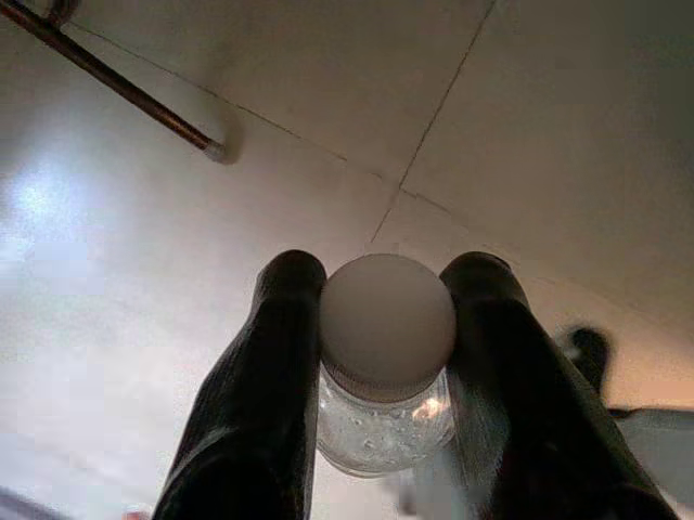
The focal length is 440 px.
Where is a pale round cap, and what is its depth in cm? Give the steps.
Position in the image: (386, 308)
Edge pixels: (387, 255), (387, 401)
Apparent span = 401 - 255 = 146 px
True span: about 2.9 cm
Depth = focal length * true span / apparent span = 440 * 2.9 / 146 = 8.7 cm
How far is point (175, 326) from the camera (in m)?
0.649
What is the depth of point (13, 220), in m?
0.655
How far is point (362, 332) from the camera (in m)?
0.082
